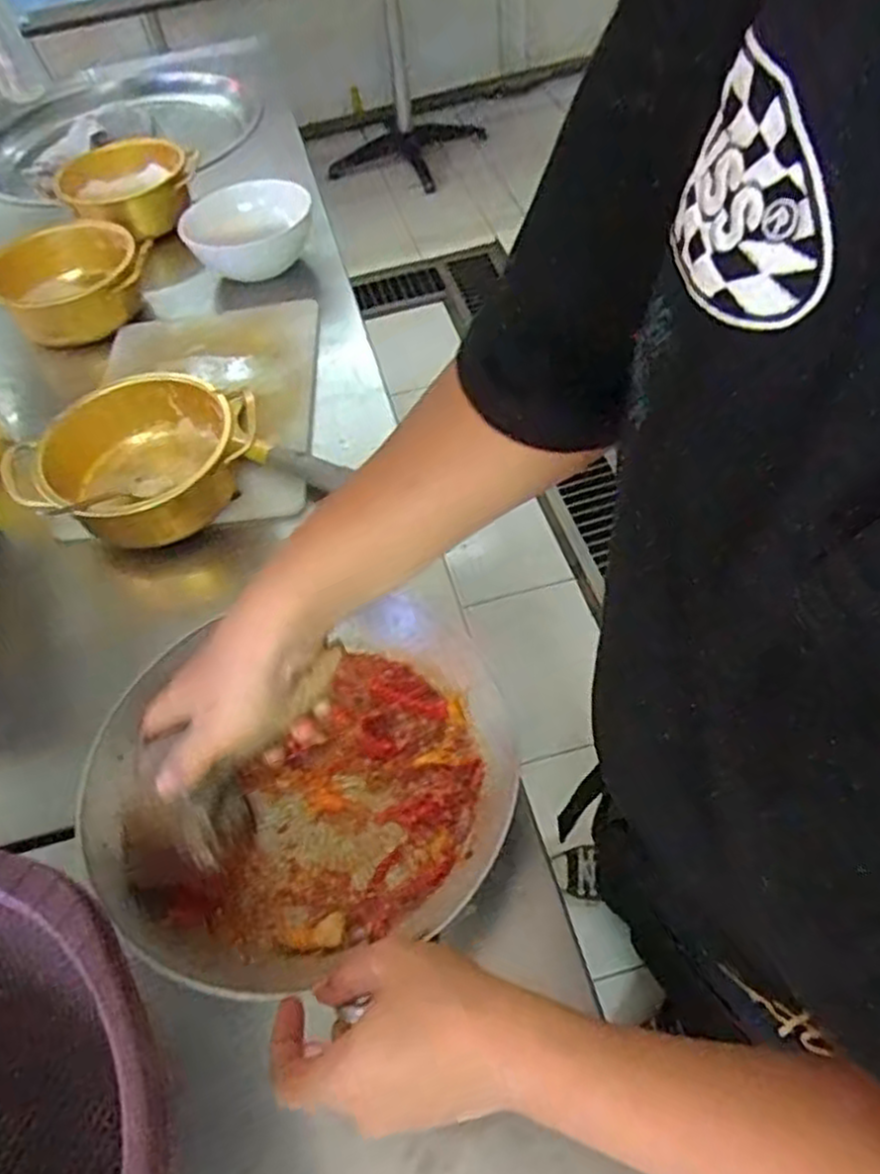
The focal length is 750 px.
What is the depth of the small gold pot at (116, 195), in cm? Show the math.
Edge pixels: (54, 187), (189, 187)
True span ≈ 17.7 cm
Span in pixels = 189 - 54 = 135 px
Depth = focal length * true span / span in pixels = 750 * 17.7 / 135 = 98.3 cm
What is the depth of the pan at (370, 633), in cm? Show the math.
Edge pixels: (78, 794), (520, 794)
True span ≈ 29.1 cm
Span in pixels = 520 - 78 = 442 px
Depth = focal length * true span / span in pixels = 750 * 29.1 / 442 = 49.4 cm
